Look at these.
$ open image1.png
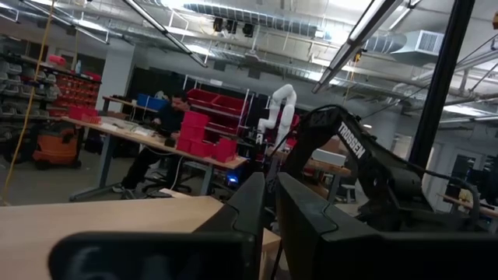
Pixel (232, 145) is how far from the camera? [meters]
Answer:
Approximately 2.57 m.
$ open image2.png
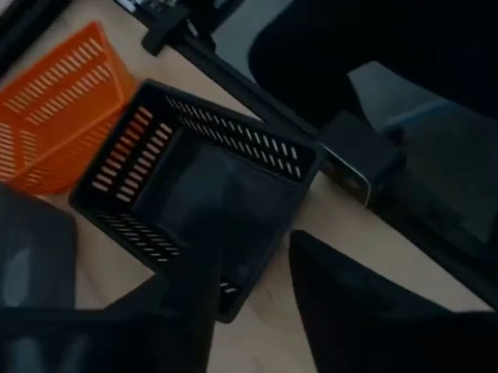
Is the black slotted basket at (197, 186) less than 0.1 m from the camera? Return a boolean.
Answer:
False
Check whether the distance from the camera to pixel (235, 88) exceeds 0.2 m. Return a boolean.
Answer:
True
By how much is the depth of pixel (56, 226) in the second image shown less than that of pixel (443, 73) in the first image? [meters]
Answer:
0.40 m.
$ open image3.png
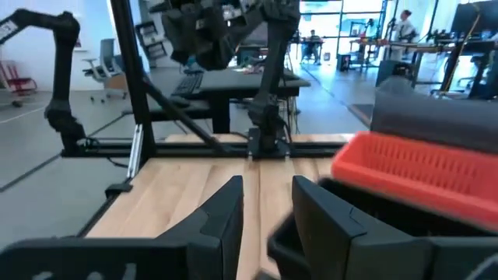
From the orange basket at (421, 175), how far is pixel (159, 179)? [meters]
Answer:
Approximately 0.56 m.
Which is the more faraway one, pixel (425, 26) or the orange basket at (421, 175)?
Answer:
Pixel (425, 26).
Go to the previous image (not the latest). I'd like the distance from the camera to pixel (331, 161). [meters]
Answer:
Approximately 0.20 m.
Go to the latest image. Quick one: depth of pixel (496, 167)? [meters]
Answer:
Approximately 0.28 m.
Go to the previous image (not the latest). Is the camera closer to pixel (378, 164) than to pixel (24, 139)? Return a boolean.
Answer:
True
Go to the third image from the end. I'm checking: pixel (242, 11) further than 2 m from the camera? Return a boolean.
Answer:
True
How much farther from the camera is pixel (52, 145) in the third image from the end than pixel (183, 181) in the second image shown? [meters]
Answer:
2.86 m.
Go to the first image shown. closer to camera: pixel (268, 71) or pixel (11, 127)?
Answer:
Pixel (11, 127).
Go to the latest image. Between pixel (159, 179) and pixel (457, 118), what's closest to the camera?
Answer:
Pixel (457, 118).
